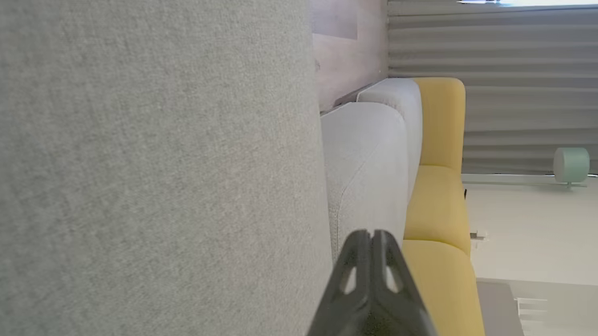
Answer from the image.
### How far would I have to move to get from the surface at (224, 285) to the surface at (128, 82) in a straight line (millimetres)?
105 millimetres

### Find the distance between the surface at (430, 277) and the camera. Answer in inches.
54.7 inches

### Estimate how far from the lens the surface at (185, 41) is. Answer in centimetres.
18.3 centimetres

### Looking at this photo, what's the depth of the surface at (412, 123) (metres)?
1.935 metres

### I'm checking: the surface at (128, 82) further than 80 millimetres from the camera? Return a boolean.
true

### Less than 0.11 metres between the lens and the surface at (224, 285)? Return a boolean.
false

